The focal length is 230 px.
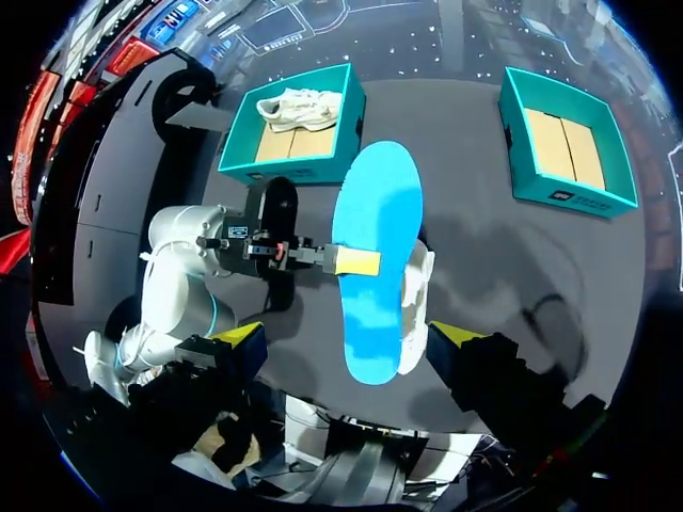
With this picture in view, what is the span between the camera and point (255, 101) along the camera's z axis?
606 mm

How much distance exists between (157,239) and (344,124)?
43.2 centimetres

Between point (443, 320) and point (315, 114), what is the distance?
0.61 m

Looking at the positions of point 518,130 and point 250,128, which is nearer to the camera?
point 518,130

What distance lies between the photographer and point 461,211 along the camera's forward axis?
456mm

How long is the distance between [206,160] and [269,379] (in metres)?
2.20

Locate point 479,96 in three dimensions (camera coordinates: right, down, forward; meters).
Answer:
(0.382, -0.422, 0.448)

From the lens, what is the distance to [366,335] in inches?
8.45

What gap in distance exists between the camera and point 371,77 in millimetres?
573

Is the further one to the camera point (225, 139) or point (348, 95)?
point (225, 139)

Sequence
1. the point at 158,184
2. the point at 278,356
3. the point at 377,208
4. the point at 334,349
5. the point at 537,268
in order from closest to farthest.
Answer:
the point at 377,208 → the point at 537,268 → the point at 334,349 → the point at 278,356 → the point at 158,184

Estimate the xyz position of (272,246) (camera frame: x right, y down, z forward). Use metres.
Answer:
(-0.068, 0.000, 0.209)

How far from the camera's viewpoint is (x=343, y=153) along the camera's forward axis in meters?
0.46

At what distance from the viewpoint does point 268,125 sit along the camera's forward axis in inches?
27.06

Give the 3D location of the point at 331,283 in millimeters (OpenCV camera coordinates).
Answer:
(-31, 89, 547)

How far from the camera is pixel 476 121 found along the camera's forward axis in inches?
17.75

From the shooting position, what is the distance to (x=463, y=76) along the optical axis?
0.47 meters

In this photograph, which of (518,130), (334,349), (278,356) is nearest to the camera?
(518,130)

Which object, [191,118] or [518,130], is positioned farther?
[191,118]

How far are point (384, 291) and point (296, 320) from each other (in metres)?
0.42

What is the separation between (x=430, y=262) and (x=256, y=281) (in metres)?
0.48

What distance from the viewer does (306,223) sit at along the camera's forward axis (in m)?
0.59

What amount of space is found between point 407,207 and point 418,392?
464 mm
